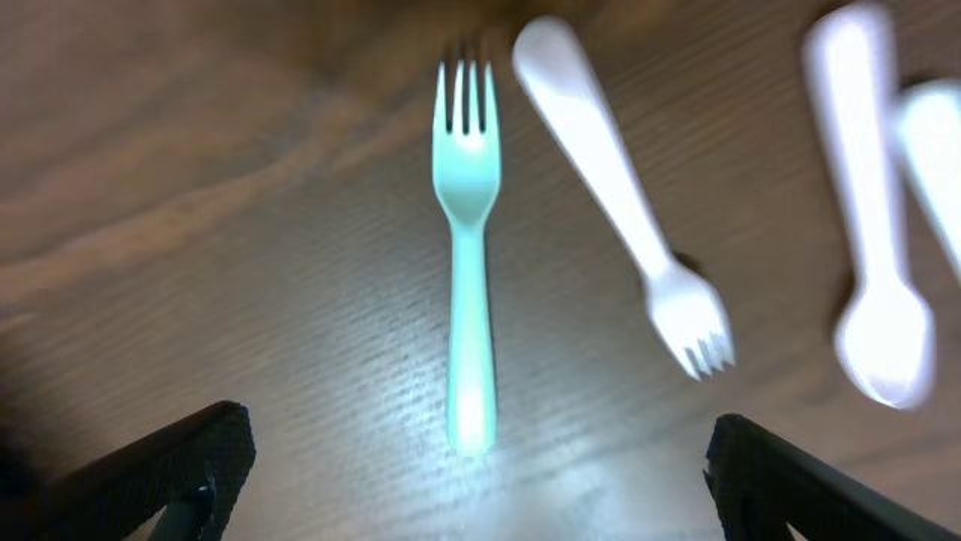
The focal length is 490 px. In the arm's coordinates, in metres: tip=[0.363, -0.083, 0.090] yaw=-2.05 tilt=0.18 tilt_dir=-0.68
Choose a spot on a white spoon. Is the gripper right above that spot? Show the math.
White spoon: at (886, 328)
Going straight down, the gripper lands at: (468, 289)
Gap right in the image ≈ 0.177 m
Gap up in the image ≈ -0.018 m
Image right, in the arm's axes = (cos(yaw), sin(yaw)) = (cos(-2.05), sin(-2.05)) = (-0.461, -0.887)
Image up, in the arm's axes = (-sin(yaw), cos(yaw)) = (0.887, -0.461)
Move = gap right · image right + gap up · image up = 0.177 · (-0.461, -0.887) + (-0.018) · (0.887, -0.461) = (-0.098, -0.149) m
Target = tip + move = (0.363, -0.083) + (-0.098, -0.149) = (0.265, -0.232) m
Length of the move = √((-0.098)² + (-0.149)²) = 0.178 m
Lined up (within 0.02 m)? 0.178 ≥ 0.02, so no
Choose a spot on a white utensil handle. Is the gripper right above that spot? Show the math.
White utensil handle: at (551, 66)
Going straight down, the gripper lands at: (468, 289)
Gap right in the image ≈ 0.030 m
Gap up in the image ≈ 0.083 m
Image right, in the arm's axes = (cos(yaw), sin(yaw)) = (cos(-2.05), sin(-2.05)) = (-0.461, -0.887)
Image up, in the arm's axes = (-sin(yaw), cos(yaw)) = (0.887, -0.461)
Move = gap right · image right + gap up · image up = 0.030 · (-0.461, -0.887) + 0.083 · (0.887, -0.461) = (0.060, -0.065) m
Target = tip + move = (0.363, -0.083) + (0.060, -0.065) = (0.423, -0.148) m
Length of the move = √(0.060² + (-0.065)²) = 0.088 m
Lined up (within 0.02 m)? 0.088 ≥ 0.02, so no
